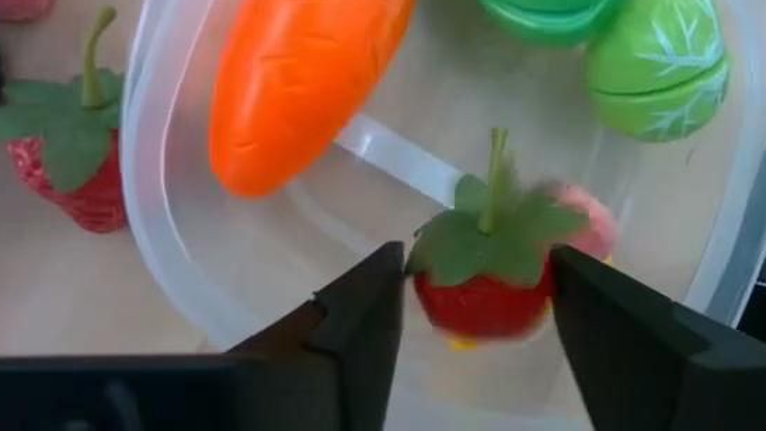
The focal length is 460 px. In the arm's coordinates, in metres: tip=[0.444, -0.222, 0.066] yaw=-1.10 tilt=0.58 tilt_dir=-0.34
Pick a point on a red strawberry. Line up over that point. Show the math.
Red strawberry: pixel (483, 303)
Where the gripper would land: (478, 261)
Offset right in the image: about -0.007 m
Offset up in the image: about -0.007 m
Image right, in the arm's axes = (cos(yaw), sin(yaw)) = (cos(-1.10), sin(-1.10)) = (0.454, -0.891)
Image up, in the arm's axes = (-sin(yaw), cos(yaw)) = (0.891, 0.454)
Move = offset right * image right + offset up * image up = -0.007 * (0.454, -0.891) + (-0.007) * (0.891, 0.454) = (-0.009, 0.003) m
New position = tip + move = (0.444, -0.222) + (-0.009, 0.003) = (0.435, -0.219) m
Distance to move = sqrt((-0.009)^2 + 0.003^2) = 0.009 m
Already lined up (within 0.02 m)? 0.009 < 0.02, so yes
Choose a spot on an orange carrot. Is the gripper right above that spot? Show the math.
Orange carrot: pixel (309, 52)
Where the gripper would land: (478, 261)
Offset right in the image: about -0.039 m
Offset up in the image: about 0.047 m
Image right, in the arm's axes = (cos(yaw), sin(yaw)) = (cos(-1.10), sin(-1.10)) = (0.454, -0.891)
Image up, in the arm's axes = (-sin(yaw), cos(yaw)) = (0.891, 0.454)
Move = offset right * image right + offset up * image up = -0.039 * (0.454, -0.891) + 0.047 * (0.891, 0.454) = (0.024, 0.056) m
New position = tip + move = (0.444, -0.222) + (0.024, 0.056) = (0.468, -0.166) m
Distance to move = sqrt(0.024^2 + 0.056^2) = 0.061 m
Lined up (within 0.02 m)? 0.061 >= 0.02, so no
